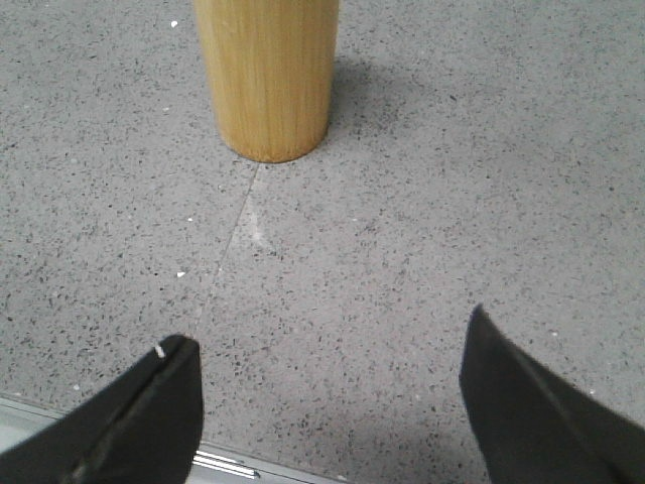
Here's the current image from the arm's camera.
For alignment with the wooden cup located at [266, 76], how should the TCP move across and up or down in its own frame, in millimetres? left by 34 millimetres; up by 54 millimetres
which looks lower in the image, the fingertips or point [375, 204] the fingertips
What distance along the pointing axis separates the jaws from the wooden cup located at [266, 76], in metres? 0.190 metres
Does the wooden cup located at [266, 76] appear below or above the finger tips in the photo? above
